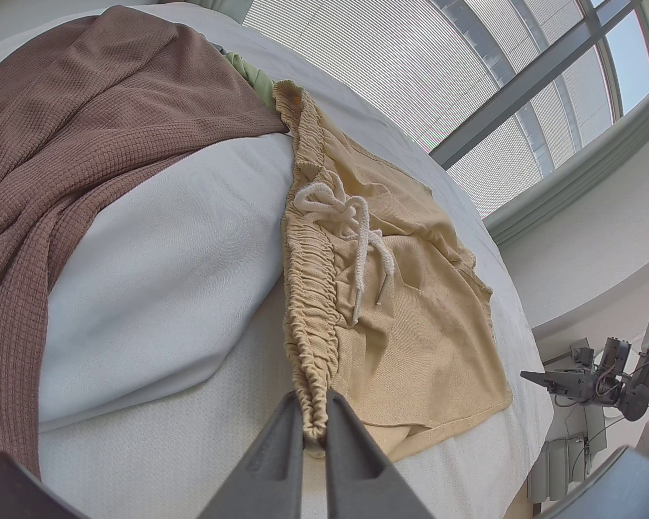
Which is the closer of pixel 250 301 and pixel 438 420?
pixel 250 301

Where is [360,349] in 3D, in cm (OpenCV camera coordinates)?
(2.1, 5.0, 12.1)

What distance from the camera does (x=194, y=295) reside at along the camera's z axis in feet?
0.32

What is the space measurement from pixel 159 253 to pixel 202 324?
39mm

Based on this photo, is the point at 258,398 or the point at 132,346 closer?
the point at 132,346

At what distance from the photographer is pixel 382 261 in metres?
0.15

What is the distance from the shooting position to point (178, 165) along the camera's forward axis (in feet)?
0.32

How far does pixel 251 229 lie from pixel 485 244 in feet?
3.27

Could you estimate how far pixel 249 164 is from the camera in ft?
0.47

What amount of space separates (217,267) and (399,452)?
0.18 m

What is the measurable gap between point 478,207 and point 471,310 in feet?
5.58

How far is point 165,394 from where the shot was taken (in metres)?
0.08

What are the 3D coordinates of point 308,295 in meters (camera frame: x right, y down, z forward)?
(-0.008, 0.017, 0.108)

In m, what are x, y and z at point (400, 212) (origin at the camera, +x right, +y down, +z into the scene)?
(0.086, -0.053, 0.249)

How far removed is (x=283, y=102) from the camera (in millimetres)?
217

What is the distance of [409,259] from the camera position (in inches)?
9.18

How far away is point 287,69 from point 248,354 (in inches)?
25.24

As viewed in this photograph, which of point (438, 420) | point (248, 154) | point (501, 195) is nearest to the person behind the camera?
point (248, 154)

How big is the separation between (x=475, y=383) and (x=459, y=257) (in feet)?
0.66

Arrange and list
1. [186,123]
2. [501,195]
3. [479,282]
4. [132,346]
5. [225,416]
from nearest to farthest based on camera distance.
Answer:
[132,346], [225,416], [186,123], [479,282], [501,195]

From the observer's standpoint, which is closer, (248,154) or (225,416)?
(225,416)

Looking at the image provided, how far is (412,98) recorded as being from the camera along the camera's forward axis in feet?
3.54

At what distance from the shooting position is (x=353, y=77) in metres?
0.98
